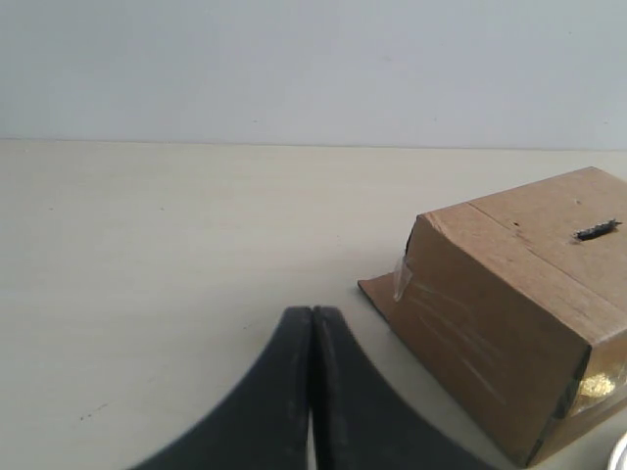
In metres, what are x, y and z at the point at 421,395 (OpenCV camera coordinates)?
(0.075, 0.124, 0.330)

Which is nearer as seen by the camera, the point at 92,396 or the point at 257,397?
the point at 257,397

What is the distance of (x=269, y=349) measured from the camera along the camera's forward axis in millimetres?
93

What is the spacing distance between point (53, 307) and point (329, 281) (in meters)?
0.226

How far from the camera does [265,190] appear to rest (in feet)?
1.884

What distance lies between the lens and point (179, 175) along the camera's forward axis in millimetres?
596

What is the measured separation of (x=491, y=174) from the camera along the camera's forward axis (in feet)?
2.110

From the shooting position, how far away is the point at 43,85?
62.3 centimetres

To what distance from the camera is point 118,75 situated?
621 millimetres

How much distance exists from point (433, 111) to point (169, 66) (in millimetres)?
361

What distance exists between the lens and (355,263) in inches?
17.95

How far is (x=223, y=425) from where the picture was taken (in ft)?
0.224

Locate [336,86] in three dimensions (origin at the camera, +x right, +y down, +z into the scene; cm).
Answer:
(3.4, -17.0, 65.0)

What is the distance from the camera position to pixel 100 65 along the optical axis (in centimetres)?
61.2

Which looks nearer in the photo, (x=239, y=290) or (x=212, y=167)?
(x=239, y=290)

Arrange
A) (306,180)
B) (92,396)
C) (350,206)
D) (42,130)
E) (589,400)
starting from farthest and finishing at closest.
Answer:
(42,130), (306,180), (350,206), (92,396), (589,400)

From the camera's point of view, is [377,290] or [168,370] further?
[377,290]

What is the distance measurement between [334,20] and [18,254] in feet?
1.420

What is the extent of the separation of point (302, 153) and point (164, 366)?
392mm

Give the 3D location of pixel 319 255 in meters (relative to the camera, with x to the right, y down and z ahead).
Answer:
(0.008, 0.041, 0.466)

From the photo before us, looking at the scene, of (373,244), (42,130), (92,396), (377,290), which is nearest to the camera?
(92,396)

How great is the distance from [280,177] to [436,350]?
32.8 cm

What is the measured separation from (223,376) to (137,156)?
1.291 feet
